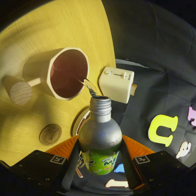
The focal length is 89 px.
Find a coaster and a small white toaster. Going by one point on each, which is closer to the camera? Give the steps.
Coaster: at (50, 134), depth ≈ 22.6 cm
Small white toaster: at (116, 84), depth ≈ 40.1 cm
Comparison: 22.6 < 40.1
Closer: coaster
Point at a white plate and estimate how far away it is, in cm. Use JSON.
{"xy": [79, 120], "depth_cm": 33.0}
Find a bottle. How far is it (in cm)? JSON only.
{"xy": [99, 136], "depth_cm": 9.8}
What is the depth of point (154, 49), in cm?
58.6
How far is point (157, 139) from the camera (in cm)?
58.3
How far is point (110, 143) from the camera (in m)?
0.098
